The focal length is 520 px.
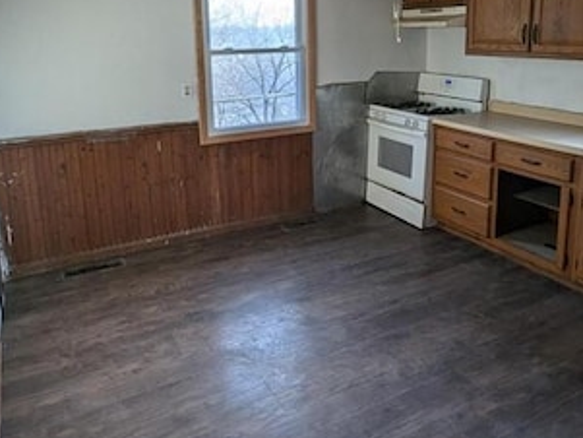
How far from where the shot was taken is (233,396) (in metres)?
2.49

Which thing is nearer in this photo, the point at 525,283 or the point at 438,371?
the point at 438,371

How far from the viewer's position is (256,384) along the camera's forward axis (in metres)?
2.56

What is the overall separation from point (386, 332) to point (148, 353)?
48.7 inches

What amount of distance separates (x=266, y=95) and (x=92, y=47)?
4.50ft

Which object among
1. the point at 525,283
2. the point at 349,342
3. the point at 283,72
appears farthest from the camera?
the point at 283,72

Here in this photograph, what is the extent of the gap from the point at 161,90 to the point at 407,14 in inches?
87.5

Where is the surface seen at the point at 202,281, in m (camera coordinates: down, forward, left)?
(0.37, 3.48, 0.57)

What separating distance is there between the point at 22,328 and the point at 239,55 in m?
2.30

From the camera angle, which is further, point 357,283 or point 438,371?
point 357,283

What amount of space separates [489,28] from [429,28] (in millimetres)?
881

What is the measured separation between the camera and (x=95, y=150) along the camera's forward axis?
3594 millimetres

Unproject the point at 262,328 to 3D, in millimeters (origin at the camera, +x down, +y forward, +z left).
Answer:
(564, 2970, 155)

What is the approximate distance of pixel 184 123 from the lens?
12.5 ft

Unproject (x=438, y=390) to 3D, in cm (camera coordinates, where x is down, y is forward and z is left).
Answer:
(74, 249, -66)

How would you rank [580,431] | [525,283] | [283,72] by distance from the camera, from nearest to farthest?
[580,431] → [525,283] → [283,72]

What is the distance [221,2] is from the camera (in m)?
3.68

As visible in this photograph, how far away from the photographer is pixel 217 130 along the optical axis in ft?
13.0

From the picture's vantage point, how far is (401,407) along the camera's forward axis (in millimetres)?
2400

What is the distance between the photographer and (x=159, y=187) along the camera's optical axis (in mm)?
3881

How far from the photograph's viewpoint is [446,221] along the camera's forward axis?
4051 millimetres

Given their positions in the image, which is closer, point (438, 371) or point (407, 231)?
point (438, 371)

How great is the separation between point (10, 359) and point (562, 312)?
2960mm
